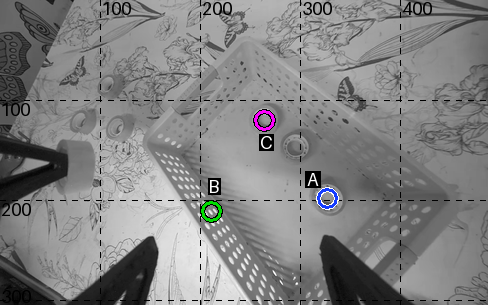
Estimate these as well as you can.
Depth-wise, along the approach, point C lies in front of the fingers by 218 mm.
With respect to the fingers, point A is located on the right.
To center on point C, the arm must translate right.
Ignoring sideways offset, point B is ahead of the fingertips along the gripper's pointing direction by 121 mm.
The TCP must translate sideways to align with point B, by 42 mm to the left.
